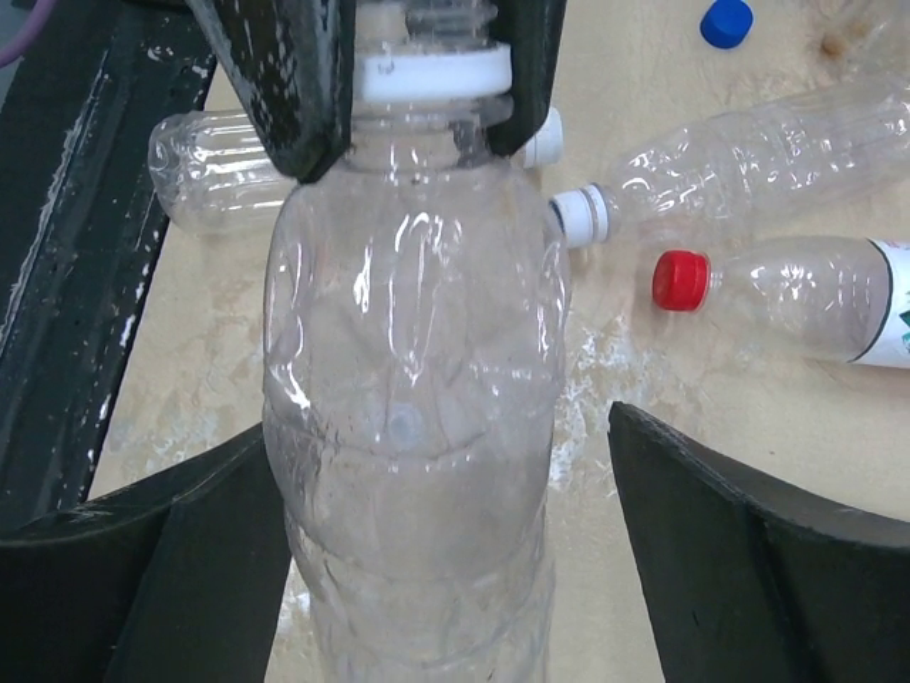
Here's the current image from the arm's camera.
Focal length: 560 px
The real width of the red cap at <680, 271> is roughly 1.1 inches.
Out of the red cap at <680, 271> and the blue cap at <725, 24>, the one further from the camera is the blue cap.
